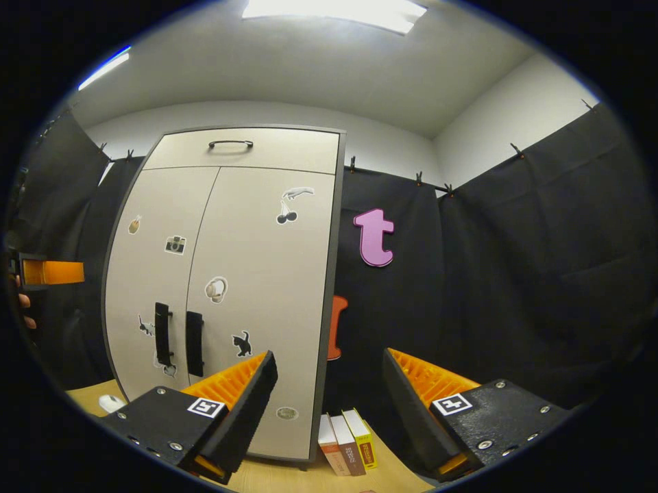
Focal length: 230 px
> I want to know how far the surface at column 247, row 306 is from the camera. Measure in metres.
Roughly 0.367 metres
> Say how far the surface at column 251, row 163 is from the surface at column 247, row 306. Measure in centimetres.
Roughly 35.7 centimetres
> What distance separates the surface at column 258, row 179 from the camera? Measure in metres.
Roughly 0.442 metres
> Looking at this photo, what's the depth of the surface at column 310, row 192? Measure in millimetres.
Roughly 448 millimetres
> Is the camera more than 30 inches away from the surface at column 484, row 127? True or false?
True
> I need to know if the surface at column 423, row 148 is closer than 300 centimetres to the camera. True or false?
True
